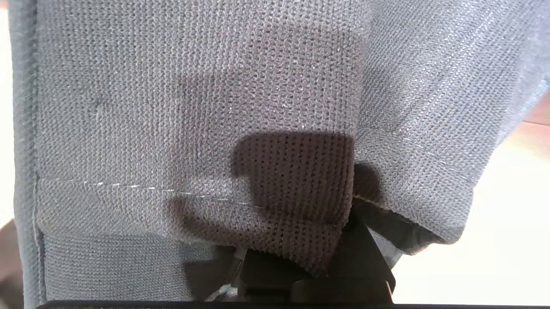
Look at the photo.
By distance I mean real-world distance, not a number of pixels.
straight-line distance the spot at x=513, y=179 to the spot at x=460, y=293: 21.6 cm
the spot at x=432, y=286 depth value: 48.8 cm
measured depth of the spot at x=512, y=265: 46.2 cm
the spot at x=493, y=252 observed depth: 46.9 cm
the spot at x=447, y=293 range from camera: 48.3 cm
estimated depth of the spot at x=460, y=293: 47.8 cm
